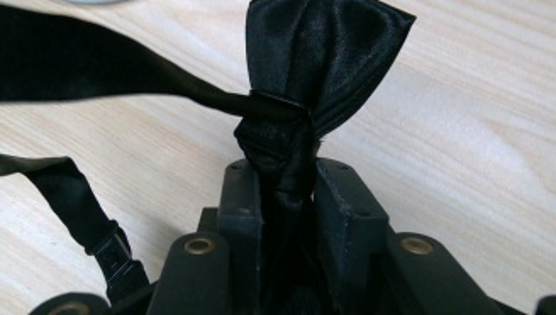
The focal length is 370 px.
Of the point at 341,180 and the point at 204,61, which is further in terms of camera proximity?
the point at 204,61

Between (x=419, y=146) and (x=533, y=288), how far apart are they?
0.07 metres

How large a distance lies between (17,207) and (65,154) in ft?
0.11

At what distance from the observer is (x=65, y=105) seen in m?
0.18

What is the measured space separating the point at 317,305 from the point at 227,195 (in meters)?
0.04

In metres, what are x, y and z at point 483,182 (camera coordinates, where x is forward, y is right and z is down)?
(0.163, 0.088, 0.011)

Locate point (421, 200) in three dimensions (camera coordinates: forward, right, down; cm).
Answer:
(16.3, 6.2, 1.9)

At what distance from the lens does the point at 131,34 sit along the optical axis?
187 millimetres

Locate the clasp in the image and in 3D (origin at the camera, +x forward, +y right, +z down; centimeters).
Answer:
(111, 256), at (13.1, -6.1, 3.7)

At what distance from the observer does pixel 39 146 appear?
0.18 m

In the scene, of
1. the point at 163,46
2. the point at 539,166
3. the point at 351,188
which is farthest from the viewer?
the point at 163,46

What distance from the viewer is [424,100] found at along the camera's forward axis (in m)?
0.17

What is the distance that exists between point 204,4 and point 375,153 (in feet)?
0.37

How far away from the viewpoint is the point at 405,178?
0.17 metres

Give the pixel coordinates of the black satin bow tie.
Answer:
(324, 56)

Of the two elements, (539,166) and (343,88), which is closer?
(343,88)

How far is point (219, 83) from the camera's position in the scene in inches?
7.04

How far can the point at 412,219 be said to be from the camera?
0.530 ft

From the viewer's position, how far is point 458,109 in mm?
171
